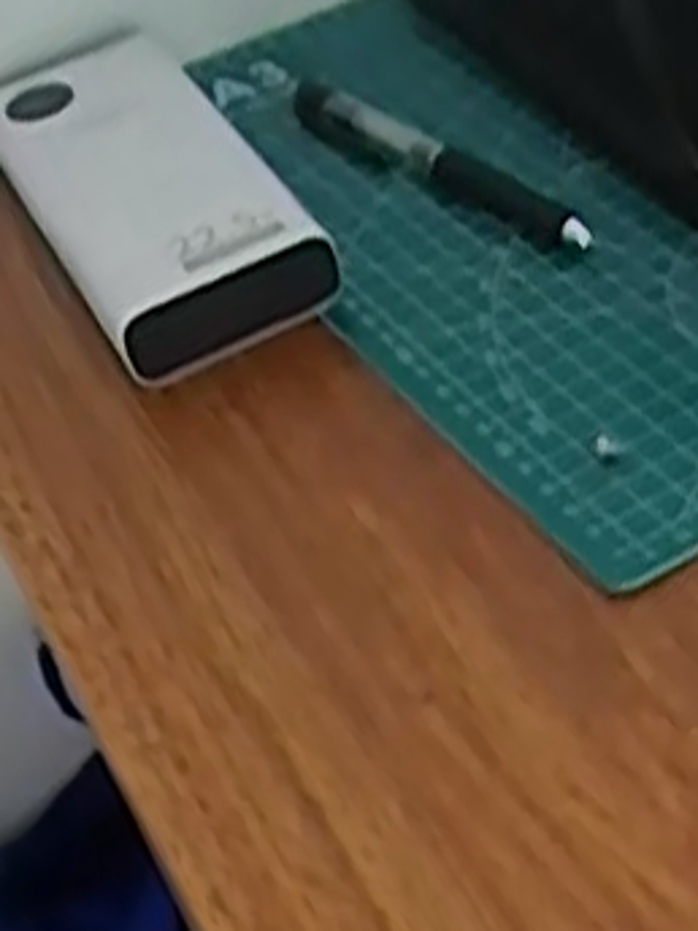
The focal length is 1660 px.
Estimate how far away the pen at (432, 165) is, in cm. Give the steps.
Edges: (292, 93), (591, 246)
True size across the line of sight: about 10.5 cm
Size in pixels = sqrt((591 - 292)^2 + (246 - 93)^2) = 336 px
Depth = focal length * true size / size in pixels = 1660 * 10.5 / 336 = 51.9 cm
